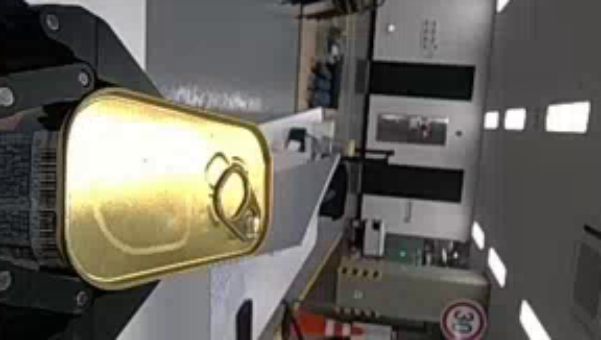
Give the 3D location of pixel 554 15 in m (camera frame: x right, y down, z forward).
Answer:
(3.218, -1.971, 5.473)

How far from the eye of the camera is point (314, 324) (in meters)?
4.276

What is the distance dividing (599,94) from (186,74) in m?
3.554

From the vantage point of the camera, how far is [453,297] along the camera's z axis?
754.4 centimetres

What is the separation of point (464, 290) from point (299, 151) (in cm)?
709.2

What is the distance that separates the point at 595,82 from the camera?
3923 millimetres

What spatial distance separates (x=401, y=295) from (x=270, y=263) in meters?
6.983

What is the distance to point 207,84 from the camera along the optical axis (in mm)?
2712

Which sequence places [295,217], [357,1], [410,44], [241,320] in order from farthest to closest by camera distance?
1. [410,44]
2. [357,1]
3. [241,320]
4. [295,217]

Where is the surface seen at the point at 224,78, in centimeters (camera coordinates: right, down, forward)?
(-46.7, -57.4, 292.3)

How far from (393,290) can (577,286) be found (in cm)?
425.7

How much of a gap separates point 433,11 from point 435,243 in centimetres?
530.4

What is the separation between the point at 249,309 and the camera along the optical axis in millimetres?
1143

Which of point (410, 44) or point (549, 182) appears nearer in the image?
point (549, 182)

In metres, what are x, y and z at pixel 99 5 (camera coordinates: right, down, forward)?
(-0.167, -0.138, 0.403)

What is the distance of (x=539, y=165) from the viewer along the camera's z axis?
5.410 metres

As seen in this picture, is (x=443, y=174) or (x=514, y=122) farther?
(x=443, y=174)

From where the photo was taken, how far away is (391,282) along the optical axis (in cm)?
779.1

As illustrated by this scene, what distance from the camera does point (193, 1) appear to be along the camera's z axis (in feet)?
8.202

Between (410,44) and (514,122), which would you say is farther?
(410,44)

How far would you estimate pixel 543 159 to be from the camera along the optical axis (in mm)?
5250

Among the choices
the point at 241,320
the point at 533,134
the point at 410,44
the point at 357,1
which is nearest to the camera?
the point at 241,320

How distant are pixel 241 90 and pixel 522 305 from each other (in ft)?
14.663
